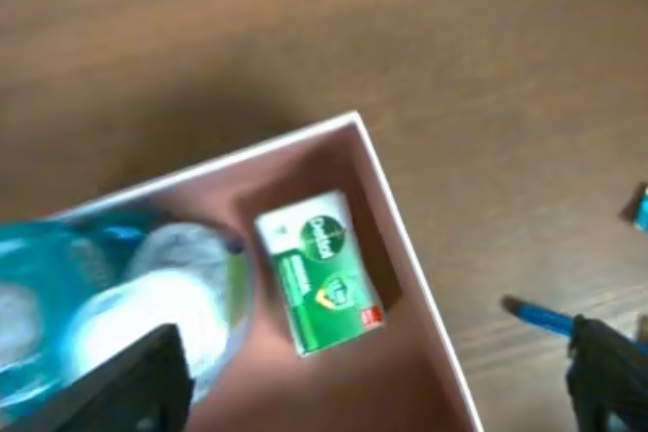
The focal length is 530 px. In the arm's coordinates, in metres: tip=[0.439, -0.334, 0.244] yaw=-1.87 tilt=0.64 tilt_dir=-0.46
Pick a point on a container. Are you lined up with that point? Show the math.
Container: at (400, 244)
Where the gripper would land, going straight down: (335, 285)
Error right in the image: about 0.031 m
Error up in the image: about 0.024 m
Image right, in the arm's axes = (cos(yaw), sin(yaw)) = (cos(-1.87), sin(-1.87)) = (-0.295, -0.956)
Image up, in the arm's axes = (-sin(yaw), cos(yaw)) = (0.956, -0.295)
Move = error right * image right + error up * image up = 0.031 * (-0.295, -0.956) + 0.024 * (0.956, -0.295) = (0.014, -0.037) m
New position = tip + move = (0.439, -0.334) + (0.014, -0.037) = (0.453, -0.371) m
Distance to move = sqrt(0.014^2 + (-0.037)^2) = 0.040 m
Lined up (within 0.02 m)? 0.040 >= 0.02, so no
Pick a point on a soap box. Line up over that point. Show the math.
Soap box: at (324, 275)
Where the gripper would land, going straight down: (335, 285)
Error right in the image: about -0.007 m
Error up in the image: about 0.006 m
Image right, in the arm's axes = (cos(yaw), sin(yaw)) = (cos(-1.87), sin(-1.87)) = (-0.295, -0.956)
Image up, in the arm's axes = (-sin(yaw), cos(yaw)) = (0.956, -0.295)
Move = error right * image right + error up * image up = -0.007 * (-0.295, -0.956) + 0.006 * (0.956, -0.295) = (0.008, 0.005) m
New position = tip + move = (0.439, -0.334) + (0.008, 0.005) = (0.447, -0.329) m
Distance to move = sqrt(0.008^2 + 0.005^2) = 0.009 m
Lined up already (within 0.02 m)? 0.009 < 0.02, so yes
